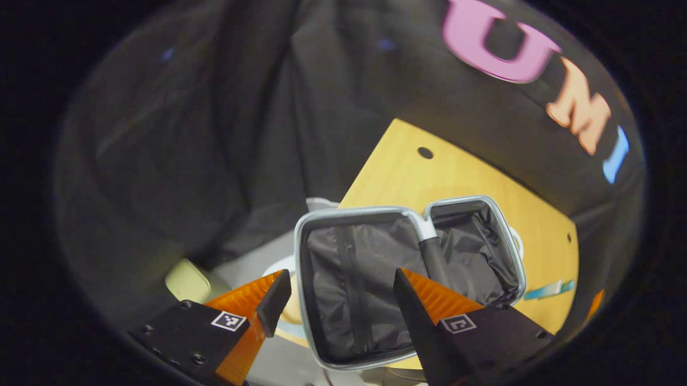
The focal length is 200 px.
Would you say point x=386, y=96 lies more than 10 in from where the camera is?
Yes

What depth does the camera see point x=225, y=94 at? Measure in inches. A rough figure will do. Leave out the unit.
15

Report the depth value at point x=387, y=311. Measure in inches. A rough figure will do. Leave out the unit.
9

